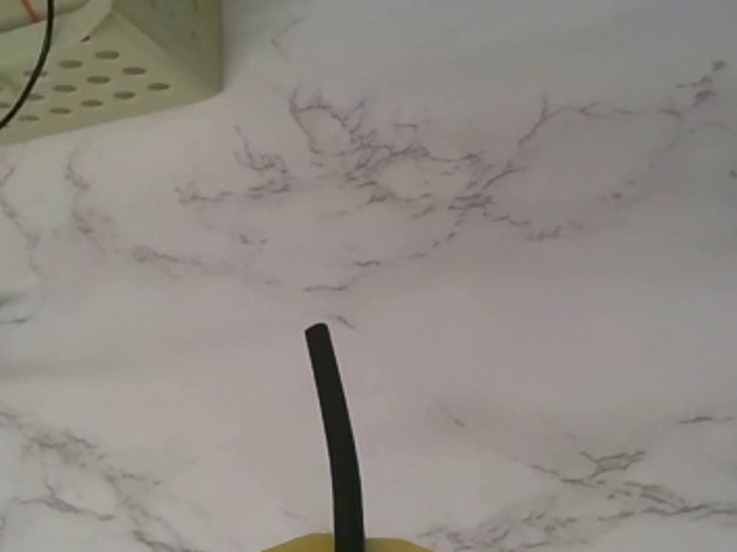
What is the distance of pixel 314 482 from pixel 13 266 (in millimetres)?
158

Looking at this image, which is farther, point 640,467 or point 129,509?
point 129,509

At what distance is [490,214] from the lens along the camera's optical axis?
10.65 inches

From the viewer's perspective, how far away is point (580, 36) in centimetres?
27.2

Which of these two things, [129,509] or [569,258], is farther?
[129,509]

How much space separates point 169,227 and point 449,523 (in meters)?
0.150

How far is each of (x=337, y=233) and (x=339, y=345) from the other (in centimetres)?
3.9

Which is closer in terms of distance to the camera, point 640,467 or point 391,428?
point 640,467

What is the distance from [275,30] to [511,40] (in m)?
0.092

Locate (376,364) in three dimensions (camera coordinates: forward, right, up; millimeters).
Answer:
(274, 3, -29)

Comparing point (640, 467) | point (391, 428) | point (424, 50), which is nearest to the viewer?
point (640, 467)

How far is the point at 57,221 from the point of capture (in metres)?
0.330

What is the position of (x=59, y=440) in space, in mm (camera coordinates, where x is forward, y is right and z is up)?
(310, -118, -63)

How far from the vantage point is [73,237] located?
12.80 inches

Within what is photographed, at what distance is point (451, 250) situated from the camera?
273 mm

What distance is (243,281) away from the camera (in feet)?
0.971

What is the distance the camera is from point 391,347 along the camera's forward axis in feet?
0.897

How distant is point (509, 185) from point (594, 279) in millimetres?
41

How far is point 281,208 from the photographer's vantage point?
297mm

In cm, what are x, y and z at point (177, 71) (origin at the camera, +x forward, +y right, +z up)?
(28.4, -6.7, 7.2)

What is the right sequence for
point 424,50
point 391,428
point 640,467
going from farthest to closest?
point 424,50 > point 391,428 > point 640,467

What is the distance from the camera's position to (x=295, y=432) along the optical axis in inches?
10.99

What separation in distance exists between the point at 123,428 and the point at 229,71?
0.463ft
